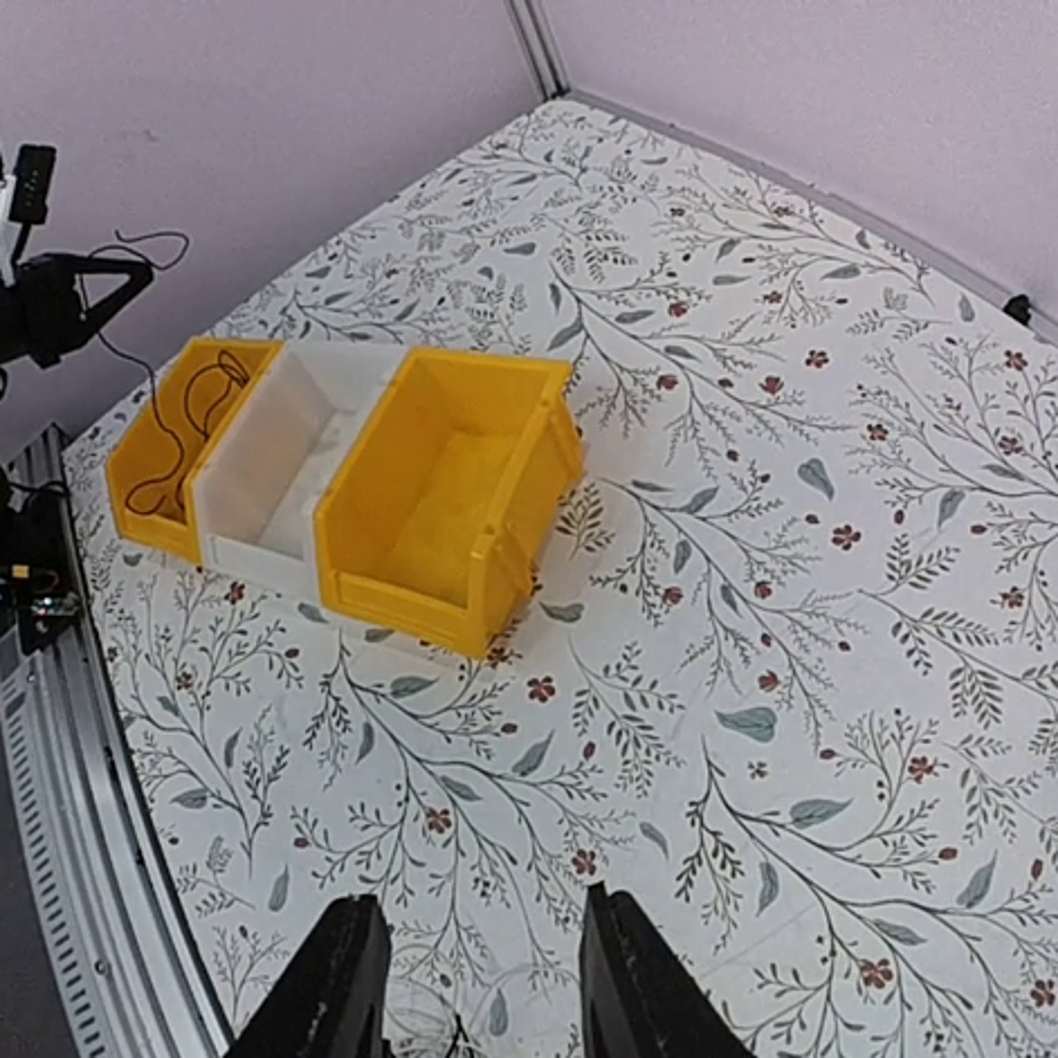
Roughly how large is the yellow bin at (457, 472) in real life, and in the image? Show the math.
Physical size ≈ 18.0 cm
Edges: (390, 626), (505, 358)
Size in pixels = √((505 - 390)² + (626 - 358)²) = 292 px
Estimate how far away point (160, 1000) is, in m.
0.406
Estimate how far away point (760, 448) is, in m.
0.464
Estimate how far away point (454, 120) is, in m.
0.822
